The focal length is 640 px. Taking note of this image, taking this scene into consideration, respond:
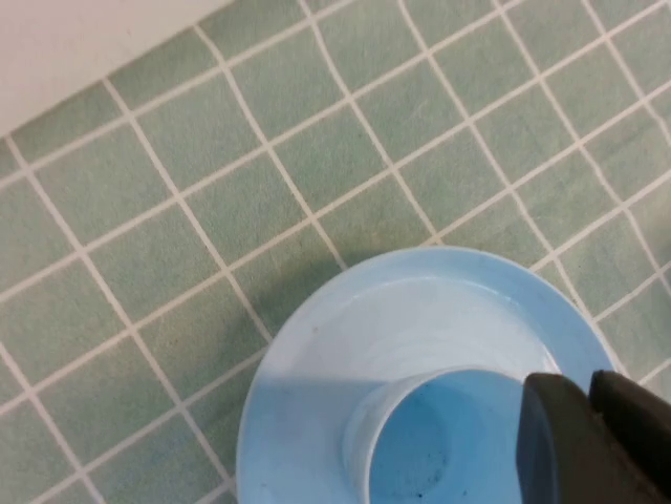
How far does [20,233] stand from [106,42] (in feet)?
0.31

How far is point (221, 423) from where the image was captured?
28.2 cm

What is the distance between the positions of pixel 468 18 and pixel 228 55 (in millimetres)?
130

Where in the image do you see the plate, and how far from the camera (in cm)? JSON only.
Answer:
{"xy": [316, 348], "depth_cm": 29.1}

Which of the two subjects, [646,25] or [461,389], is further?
[646,25]

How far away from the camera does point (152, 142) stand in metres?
0.29

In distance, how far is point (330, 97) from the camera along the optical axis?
1.038 feet

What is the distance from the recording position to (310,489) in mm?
285

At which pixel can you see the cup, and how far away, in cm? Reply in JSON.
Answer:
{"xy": [430, 442], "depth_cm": 29.8}

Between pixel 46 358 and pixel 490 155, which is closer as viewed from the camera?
pixel 46 358

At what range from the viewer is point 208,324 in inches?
11.25

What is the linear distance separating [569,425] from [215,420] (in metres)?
0.21

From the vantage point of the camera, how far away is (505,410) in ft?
0.84

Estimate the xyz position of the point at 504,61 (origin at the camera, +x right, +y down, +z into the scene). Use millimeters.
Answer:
(89, -105, 342)

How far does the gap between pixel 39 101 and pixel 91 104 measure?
2.2cm

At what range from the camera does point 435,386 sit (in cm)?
29.3

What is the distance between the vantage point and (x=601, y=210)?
340 millimetres

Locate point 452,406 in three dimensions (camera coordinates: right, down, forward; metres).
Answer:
(0.053, 0.068, 0.294)
